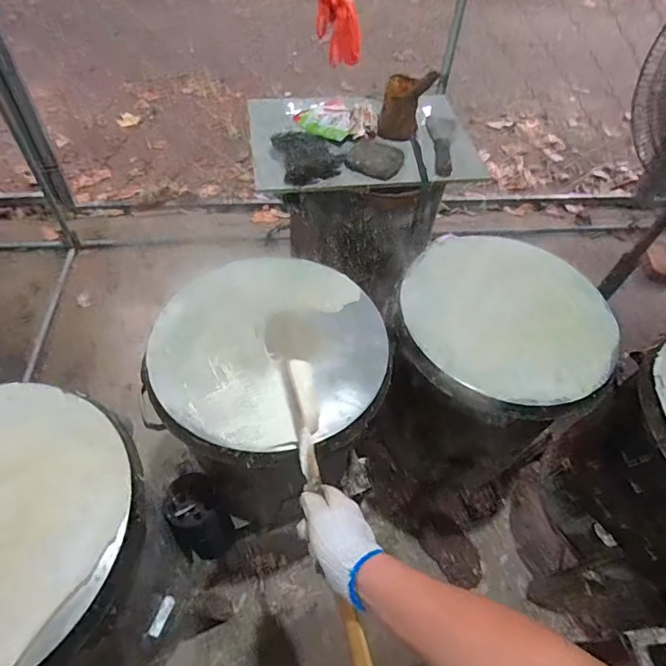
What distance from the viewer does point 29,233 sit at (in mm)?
2174

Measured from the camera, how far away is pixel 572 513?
3.282ft

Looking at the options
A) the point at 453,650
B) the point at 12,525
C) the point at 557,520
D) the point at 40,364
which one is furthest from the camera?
the point at 40,364

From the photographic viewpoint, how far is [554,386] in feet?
2.440

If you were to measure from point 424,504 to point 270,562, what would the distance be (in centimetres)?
49.7

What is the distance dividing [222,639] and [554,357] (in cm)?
110.9

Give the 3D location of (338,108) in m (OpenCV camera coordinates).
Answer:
(0.013, -0.514, 1.024)

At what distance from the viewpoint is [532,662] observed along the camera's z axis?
0.327 m

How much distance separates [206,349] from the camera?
0.723 meters

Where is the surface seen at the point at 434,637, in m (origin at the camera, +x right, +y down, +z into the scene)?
(0.088, 0.264, 0.388)

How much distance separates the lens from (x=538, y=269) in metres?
0.848

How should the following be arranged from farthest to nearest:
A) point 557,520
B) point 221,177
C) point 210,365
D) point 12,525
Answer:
1. point 221,177
2. point 557,520
3. point 210,365
4. point 12,525

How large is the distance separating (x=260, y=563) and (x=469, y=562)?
2.029 ft

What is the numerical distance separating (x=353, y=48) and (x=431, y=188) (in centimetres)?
127.9

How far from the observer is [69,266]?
1.941 metres

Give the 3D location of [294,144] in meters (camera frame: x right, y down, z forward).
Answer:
(-0.079, -0.387, 0.919)

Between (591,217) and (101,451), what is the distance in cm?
268.1

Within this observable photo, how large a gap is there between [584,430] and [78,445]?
3.221 ft

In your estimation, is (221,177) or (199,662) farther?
(221,177)

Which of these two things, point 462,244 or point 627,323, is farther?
point 627,323

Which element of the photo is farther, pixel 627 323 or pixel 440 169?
pixel 627 323

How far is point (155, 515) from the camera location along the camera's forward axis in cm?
75.6

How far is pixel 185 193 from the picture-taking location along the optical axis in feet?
7.803
